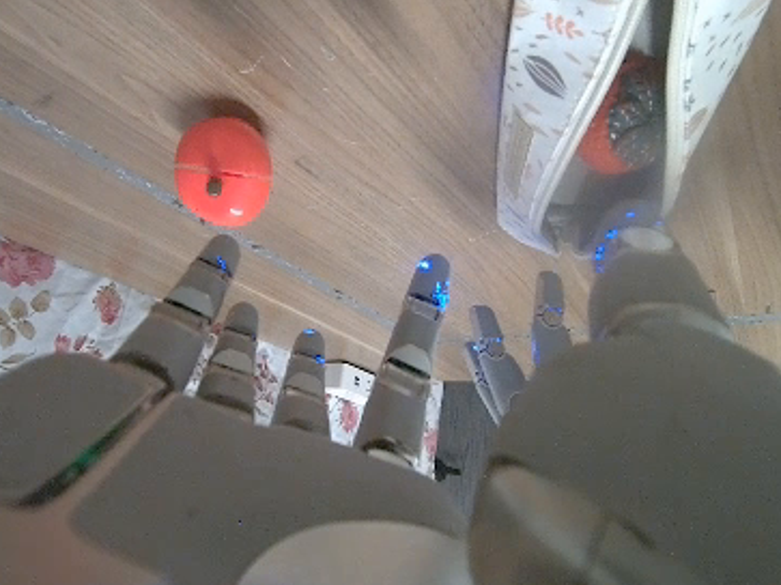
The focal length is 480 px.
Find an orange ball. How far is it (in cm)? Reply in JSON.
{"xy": [222, 166], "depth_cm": 26.7}
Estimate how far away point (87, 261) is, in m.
0.56
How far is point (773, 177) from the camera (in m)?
0.27
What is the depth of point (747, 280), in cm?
37.5
